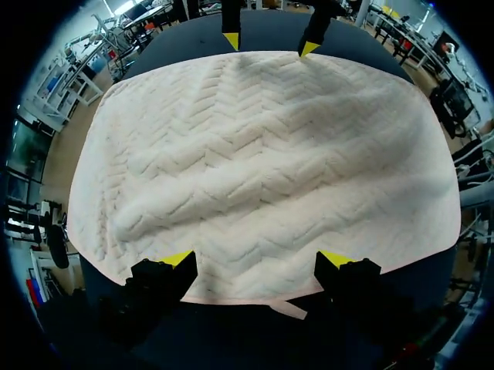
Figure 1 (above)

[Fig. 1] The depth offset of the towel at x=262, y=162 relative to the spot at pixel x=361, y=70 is -1.2 inches.
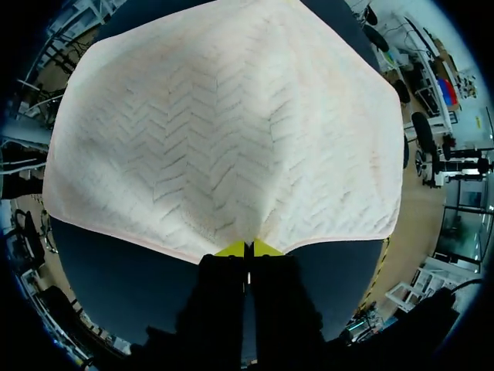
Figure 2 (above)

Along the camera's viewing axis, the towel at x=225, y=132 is 6.6 inches out.
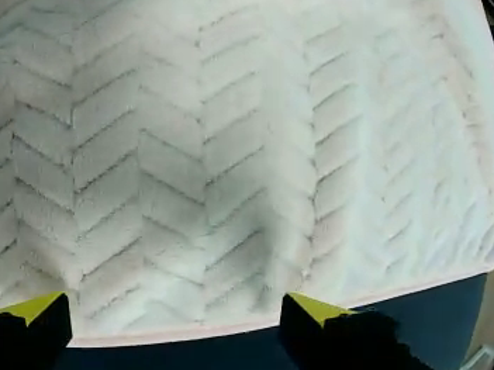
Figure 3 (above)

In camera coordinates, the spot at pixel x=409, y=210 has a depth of 6.1 inches.
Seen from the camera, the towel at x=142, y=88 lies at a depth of 4.2 inches.
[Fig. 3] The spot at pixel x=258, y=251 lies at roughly 4.8 inches from the camera.
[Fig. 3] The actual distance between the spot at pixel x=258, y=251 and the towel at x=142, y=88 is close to 3.2 inches.
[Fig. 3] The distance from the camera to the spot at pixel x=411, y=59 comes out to 6.3 inches.
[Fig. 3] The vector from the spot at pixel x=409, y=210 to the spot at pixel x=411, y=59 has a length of 3.7 inches.
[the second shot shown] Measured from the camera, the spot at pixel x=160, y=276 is 6.5 inches away.
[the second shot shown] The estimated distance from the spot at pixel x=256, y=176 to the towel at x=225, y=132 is 2.3 inches.
